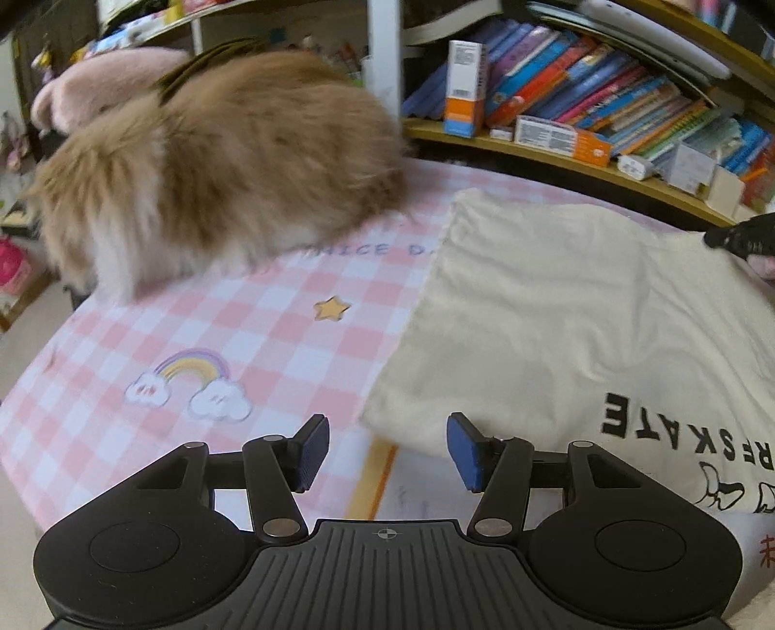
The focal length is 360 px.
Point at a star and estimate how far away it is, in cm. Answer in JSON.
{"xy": [332, 309], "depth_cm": 26.3}
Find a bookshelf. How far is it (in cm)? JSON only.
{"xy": [581, 97], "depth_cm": 39.9}
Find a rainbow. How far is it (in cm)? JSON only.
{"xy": [193, 363], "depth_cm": 22.7}
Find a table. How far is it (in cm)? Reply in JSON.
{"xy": [145, 339], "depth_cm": 24.1}
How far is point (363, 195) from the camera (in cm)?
33.5
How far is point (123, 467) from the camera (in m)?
0.168
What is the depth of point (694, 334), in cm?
24.2
